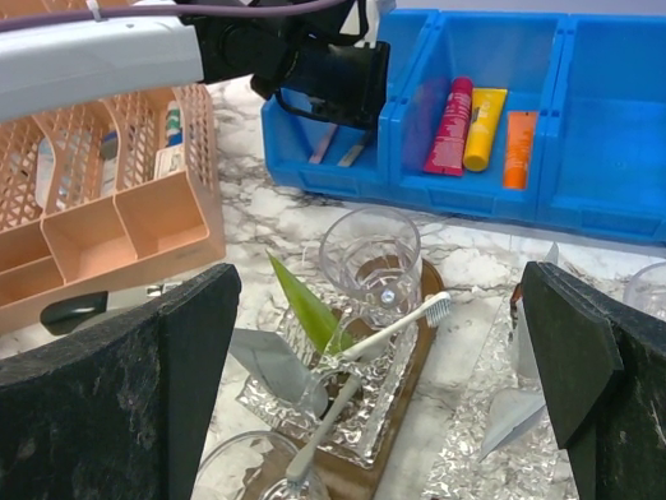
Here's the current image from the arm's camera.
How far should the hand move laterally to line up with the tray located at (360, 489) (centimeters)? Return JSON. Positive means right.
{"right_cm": -2.6}
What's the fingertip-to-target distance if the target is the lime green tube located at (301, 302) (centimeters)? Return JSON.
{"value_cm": 21.1}
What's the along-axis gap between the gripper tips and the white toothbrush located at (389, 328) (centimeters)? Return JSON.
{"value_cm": 8.1}
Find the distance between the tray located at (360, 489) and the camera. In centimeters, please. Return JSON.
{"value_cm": 38.2}
